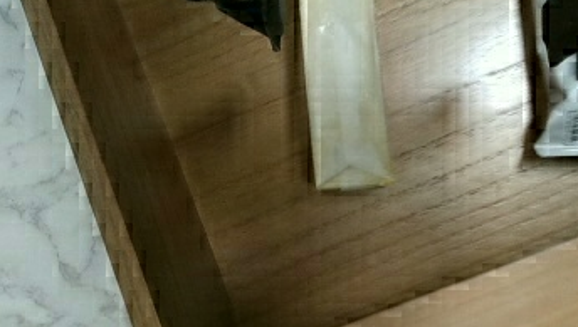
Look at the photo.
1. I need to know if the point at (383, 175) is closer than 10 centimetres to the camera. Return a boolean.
False
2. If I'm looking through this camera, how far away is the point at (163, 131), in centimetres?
Somewhere near 24.7 centimetres.
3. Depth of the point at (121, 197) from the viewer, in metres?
I'd say 0.172 metres.
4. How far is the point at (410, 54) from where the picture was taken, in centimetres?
Depth: 24.1 centimetres.
